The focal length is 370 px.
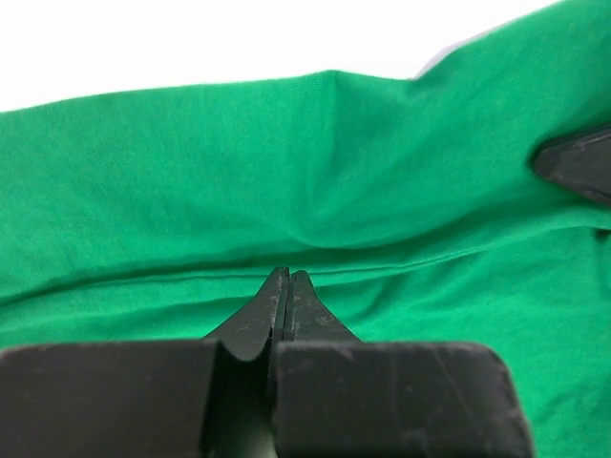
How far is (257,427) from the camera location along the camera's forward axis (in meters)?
0.062

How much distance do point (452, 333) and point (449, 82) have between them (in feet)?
0.470

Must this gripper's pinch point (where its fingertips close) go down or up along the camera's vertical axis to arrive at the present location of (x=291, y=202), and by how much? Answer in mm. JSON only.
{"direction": "up", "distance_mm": 30}

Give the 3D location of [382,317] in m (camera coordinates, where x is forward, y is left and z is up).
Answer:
(0.201, -0.040, -0.045)

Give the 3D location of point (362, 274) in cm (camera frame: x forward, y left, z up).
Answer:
(18.6, -2.7, -2.0)

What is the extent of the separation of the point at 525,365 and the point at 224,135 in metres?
0.229

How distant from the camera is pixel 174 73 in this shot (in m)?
0.149

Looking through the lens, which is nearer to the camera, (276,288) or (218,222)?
(276,288)

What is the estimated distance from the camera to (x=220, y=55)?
14.7 centimetres

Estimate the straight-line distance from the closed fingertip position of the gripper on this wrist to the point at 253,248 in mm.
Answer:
42

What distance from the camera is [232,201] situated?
6.67 inches

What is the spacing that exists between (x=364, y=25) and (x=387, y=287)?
12.2 cm

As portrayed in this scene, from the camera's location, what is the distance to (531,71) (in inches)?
5.98

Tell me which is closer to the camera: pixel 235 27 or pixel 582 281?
pixel 235 27

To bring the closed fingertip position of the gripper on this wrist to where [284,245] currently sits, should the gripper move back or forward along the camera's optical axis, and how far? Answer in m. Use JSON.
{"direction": "forward", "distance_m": 0.035}

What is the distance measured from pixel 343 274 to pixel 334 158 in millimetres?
58

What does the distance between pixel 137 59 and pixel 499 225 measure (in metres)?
0.175

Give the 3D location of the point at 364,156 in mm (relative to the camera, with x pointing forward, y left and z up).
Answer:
(161, -24, 33)

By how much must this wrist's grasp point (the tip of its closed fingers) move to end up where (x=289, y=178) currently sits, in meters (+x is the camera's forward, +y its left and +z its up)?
(0.015, 0.002, 0.041)

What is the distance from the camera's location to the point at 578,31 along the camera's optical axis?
0.146 metres

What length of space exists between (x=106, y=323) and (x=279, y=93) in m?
0.148

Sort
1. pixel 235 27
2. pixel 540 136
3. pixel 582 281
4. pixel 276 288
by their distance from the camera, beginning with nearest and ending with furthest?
1. pixel 276 288
2. pixel 235 27
3. pixel 540 136
4. pixel 582 281

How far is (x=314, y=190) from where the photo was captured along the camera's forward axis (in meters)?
0.169

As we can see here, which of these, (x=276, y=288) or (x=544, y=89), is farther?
(x=544, y=89)

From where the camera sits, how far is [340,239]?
182 millimetres

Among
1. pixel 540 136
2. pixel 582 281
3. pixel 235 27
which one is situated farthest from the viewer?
pixel 582 281

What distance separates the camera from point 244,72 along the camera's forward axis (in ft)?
0.493
